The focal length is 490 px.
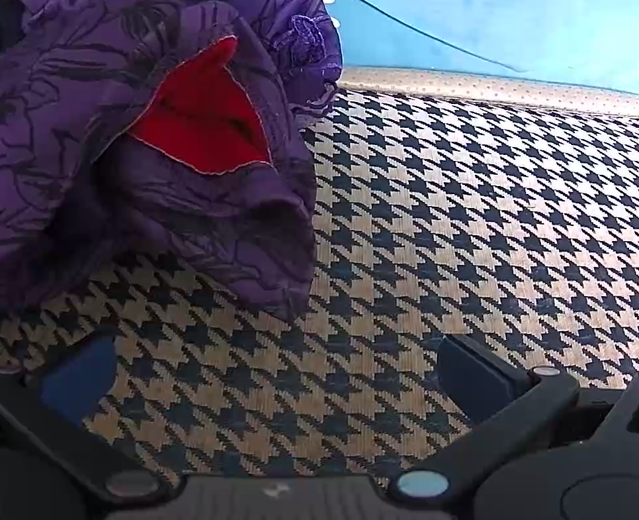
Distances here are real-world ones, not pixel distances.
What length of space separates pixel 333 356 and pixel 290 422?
0.041m

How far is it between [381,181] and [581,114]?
0.244 meters

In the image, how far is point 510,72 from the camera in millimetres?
413

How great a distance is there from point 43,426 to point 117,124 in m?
0.140

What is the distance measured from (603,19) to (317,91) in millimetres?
312

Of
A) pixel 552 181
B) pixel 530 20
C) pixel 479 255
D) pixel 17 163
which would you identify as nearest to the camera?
pixel 17 163

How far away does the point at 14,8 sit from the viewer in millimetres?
218

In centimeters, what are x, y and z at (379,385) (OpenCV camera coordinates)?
(3.0, 6.2, 24.0)

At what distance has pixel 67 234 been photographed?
200 mm

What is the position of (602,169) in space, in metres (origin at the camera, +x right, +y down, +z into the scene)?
(0.235, -0.069, 0.354)

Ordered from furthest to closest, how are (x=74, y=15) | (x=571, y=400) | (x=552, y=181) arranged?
1. (x=552, y=181)
2. (x=74, y=15)
3. (x=571, y=400)

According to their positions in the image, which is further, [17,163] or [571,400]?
[17,163]

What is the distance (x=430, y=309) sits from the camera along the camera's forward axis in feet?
0.881

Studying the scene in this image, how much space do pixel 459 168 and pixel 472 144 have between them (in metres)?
0.034

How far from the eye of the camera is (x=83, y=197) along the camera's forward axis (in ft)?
0.591

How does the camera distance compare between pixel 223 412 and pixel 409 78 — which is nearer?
pixel 223 412

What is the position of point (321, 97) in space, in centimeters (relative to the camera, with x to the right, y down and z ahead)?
(0.2, -11.1, 32.5)

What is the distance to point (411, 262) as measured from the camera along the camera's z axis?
0.286 m

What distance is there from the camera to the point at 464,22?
38.7cm

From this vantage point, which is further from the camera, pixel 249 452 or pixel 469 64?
pixel 469 64

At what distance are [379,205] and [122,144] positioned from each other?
17.6 cm

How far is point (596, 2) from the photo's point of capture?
374mm

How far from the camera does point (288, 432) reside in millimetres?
222
